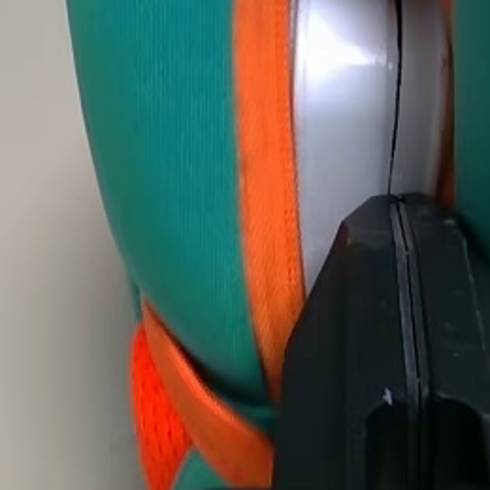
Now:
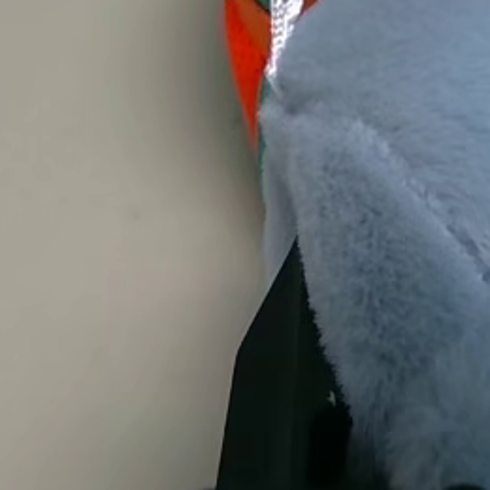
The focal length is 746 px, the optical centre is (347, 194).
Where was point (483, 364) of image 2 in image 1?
moved
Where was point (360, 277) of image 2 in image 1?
moved
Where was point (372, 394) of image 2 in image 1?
moved
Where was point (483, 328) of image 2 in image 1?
moved
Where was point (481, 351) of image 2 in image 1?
moved
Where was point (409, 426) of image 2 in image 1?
moved
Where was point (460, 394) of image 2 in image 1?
moved
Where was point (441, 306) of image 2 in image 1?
moved
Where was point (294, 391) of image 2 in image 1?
on the gripper
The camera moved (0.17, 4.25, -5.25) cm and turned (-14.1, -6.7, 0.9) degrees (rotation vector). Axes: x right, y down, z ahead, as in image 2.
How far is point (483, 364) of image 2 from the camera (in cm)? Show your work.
In image 1: it moved, so can't triangulate
Depth ≈ 7.6 cm
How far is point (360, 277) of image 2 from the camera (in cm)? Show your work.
In image 1: it moved, so can't triangulate
Depth ≈ 8.1 cm
